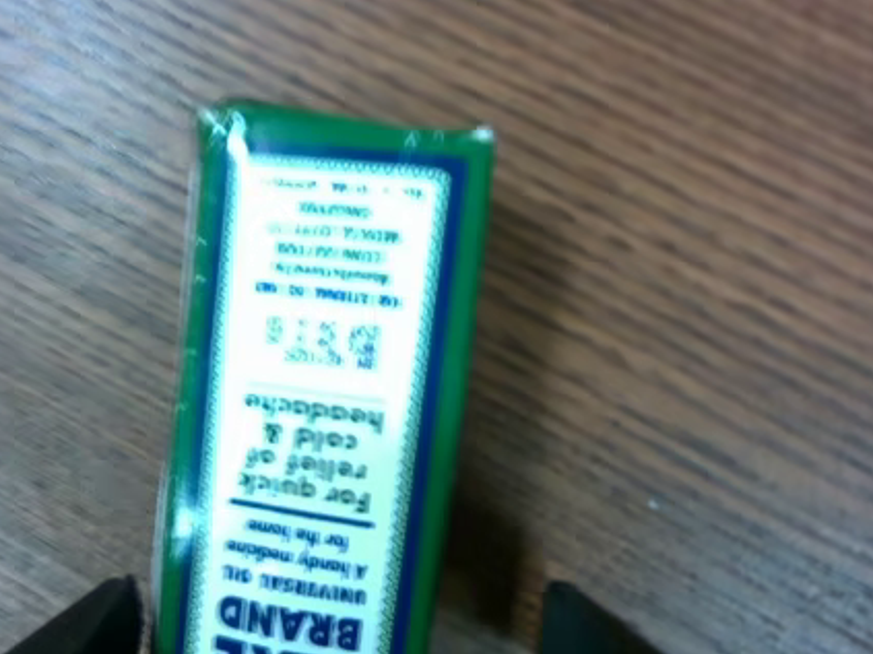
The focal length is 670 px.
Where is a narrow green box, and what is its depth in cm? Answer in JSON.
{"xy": [341, 203], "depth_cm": 7.1}
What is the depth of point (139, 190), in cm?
10.1
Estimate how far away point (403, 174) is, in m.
0.070
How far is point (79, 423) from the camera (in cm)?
10.4
